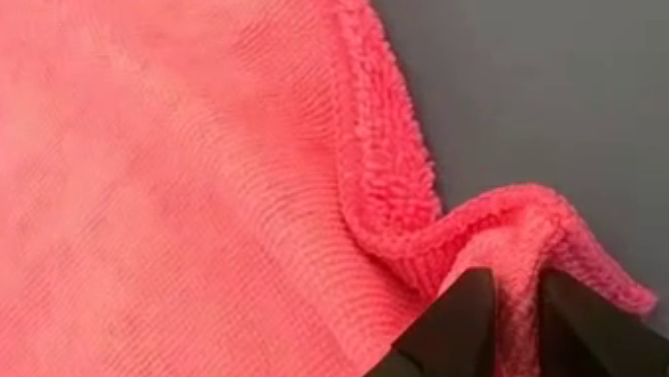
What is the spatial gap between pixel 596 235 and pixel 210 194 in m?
0.094

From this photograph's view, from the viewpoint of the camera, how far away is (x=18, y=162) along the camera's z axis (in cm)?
21.1

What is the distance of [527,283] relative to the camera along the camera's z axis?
101mm

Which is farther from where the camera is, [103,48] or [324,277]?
[103,48]

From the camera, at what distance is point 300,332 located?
0.145 metres

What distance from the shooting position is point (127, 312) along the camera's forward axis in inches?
6.98

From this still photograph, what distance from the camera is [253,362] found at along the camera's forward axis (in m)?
0.151

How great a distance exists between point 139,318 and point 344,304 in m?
0.065

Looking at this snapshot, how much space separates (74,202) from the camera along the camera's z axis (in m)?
0.196

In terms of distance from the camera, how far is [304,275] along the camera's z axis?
0.143 meters

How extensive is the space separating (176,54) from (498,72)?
0.092m

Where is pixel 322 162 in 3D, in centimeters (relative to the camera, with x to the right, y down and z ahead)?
(-0.2, -0.6, 15.3)

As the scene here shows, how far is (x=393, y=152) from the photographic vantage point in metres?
0.139

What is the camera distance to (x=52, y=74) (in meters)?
0.208

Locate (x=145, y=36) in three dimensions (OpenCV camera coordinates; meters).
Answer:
(-0.052, -0.042, 0.191)

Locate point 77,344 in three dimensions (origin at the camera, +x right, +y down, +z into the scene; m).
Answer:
(-0.067, 0.042, 0.185)

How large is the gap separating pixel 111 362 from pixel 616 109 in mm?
139

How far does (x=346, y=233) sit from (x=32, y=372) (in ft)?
0.347

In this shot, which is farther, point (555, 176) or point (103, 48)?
point (103, 48)

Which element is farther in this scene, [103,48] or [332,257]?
[103,48]
